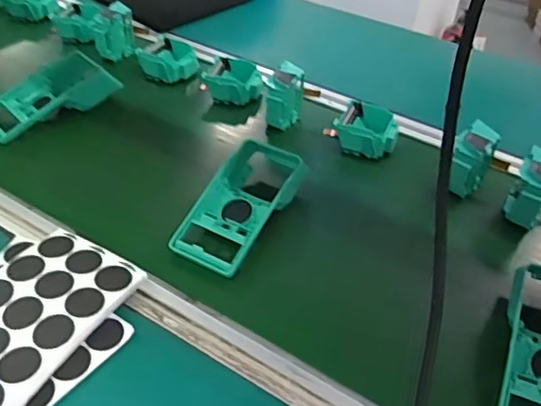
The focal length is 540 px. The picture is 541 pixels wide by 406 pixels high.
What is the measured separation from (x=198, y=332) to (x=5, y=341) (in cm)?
16.6

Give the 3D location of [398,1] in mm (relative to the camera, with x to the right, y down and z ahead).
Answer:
(381, -602, 1617)

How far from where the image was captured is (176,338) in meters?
0.506

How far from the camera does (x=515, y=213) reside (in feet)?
2.116

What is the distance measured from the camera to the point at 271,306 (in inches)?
24.01

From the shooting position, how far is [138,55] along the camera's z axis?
879 mm

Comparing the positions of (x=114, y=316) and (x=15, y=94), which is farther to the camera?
(x=15, y=94)

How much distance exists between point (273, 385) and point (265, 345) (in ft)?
0.130

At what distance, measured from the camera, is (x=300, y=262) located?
2.016 feet

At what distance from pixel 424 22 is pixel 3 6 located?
125.8 centimetres

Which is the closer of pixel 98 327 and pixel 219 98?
pixel 98 327

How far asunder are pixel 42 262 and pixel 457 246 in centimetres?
44.7

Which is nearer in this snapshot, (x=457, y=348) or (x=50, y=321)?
(x=50, y=321)

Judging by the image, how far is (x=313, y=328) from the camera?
1.921ft

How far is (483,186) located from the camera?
0.701 meters

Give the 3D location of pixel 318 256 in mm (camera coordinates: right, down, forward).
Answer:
(54, 60, 610)

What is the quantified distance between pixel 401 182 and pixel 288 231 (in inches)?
6.67

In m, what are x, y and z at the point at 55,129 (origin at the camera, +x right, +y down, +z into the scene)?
(-0.307, -0.105, 0.773)

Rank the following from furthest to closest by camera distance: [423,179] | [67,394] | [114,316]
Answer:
[423,179], [114,316], [67,394]

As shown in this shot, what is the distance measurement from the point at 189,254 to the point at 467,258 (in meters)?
0.309

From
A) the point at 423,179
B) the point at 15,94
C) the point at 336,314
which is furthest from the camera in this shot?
the point at 15,94

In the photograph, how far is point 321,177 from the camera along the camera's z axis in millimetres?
703

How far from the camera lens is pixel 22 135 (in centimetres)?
74.0
